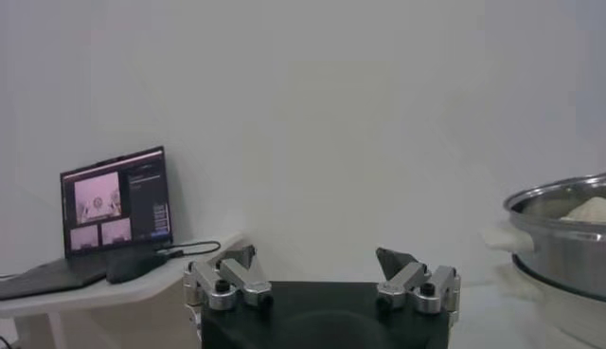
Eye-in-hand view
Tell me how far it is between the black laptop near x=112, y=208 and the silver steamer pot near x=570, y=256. Looks like 38.7 inches.
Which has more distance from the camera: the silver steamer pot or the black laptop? I'd go with the black laptop.
